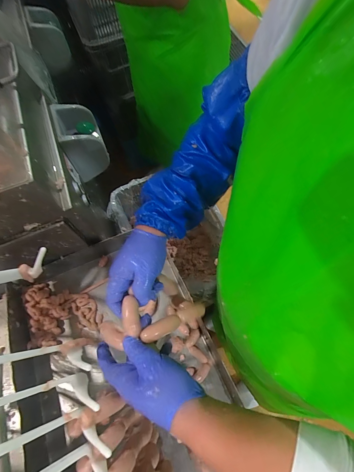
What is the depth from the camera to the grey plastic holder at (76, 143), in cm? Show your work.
Edge pixels: (58, 104), (88, 182)
Physical size across the line of sight ≈ 23.9 cm
Size in the image = sqrt((88 - 58)^2 + (182 - 104)^2) = 84 px
Focal length ≈ 250 px
Depth = focal length * physical size / size in the image = 250 * 23.9 / 84 = 71.1 cm
